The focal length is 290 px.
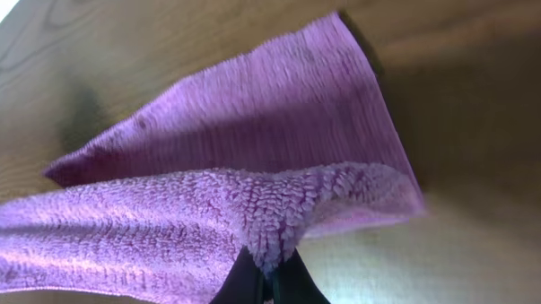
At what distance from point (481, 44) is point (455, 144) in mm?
49

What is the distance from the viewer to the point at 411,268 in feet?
0.478

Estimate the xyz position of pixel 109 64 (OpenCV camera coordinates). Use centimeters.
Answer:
(-17.5, -9.6, 30.9)

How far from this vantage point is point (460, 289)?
0.442 ft

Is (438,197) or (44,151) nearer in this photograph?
(438,197)

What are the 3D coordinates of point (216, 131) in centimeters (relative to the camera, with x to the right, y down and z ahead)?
(-4.1, -1.6, 21.8)

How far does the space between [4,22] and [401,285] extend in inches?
28.96

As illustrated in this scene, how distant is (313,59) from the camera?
182mm

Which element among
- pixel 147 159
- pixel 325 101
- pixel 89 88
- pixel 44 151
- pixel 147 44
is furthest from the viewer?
pixel 44 151

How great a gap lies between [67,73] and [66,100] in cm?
3.8

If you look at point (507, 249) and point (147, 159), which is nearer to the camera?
point (507, 249)

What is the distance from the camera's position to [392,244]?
15.1 cm

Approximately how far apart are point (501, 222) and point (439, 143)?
4.2 centimetres

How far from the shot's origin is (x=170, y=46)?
25.8 centimetres

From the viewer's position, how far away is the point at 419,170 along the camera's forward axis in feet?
0.484

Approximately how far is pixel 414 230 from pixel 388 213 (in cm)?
1.4

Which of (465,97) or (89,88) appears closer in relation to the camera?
(465,97)

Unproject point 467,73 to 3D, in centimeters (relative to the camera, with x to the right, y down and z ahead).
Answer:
(9.5, -3.7, 14.0)

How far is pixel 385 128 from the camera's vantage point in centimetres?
15.8

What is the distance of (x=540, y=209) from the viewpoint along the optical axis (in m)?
0.123

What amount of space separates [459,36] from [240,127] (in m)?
0.137

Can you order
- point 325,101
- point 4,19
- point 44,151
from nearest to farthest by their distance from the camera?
point 325,101, point 44,151, point 4,19

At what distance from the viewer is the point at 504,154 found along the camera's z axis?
0.131 m
